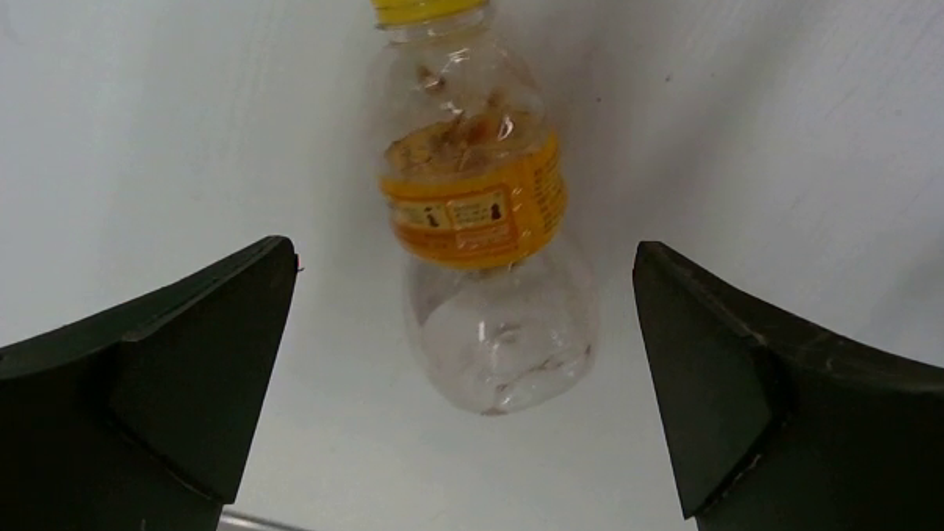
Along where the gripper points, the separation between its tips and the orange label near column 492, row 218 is 2 cm.
